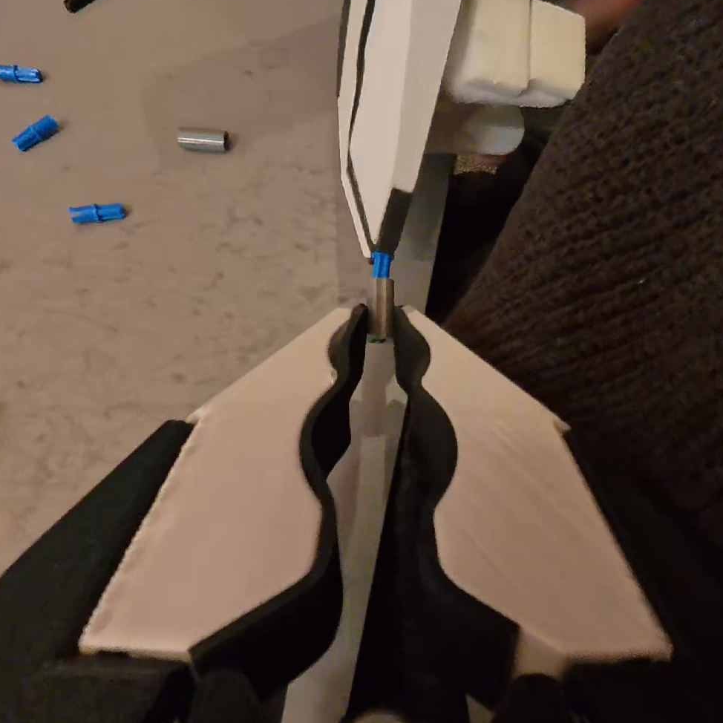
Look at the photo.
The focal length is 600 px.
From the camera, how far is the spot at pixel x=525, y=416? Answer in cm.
Roughly 9.6 cm from the viewpoint.
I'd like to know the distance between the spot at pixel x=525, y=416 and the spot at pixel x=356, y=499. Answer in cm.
About 7.3 cm, straight-line.
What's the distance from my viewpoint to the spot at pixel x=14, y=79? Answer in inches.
Somewhere near 9.0 in.
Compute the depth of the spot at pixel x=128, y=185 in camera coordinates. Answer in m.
It's about 0.207 m away.
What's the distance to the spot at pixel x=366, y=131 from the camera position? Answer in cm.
Estimated at 15.1 cm.
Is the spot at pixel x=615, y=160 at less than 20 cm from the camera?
Yep
